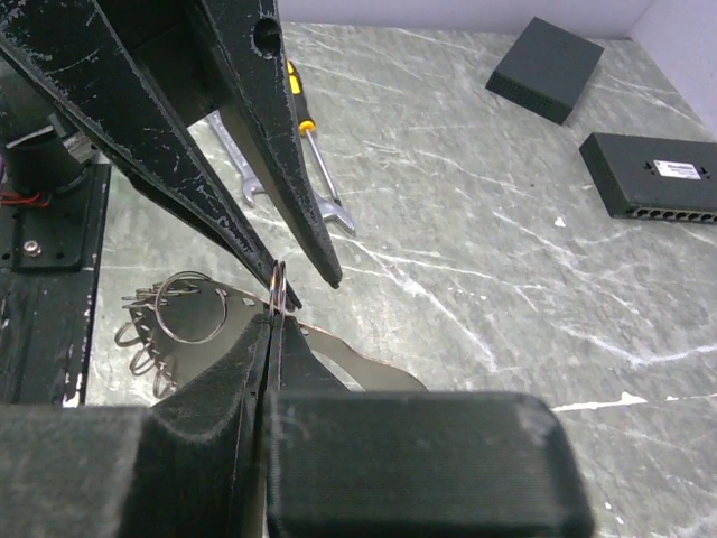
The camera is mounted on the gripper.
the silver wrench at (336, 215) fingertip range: 30.5 cm.
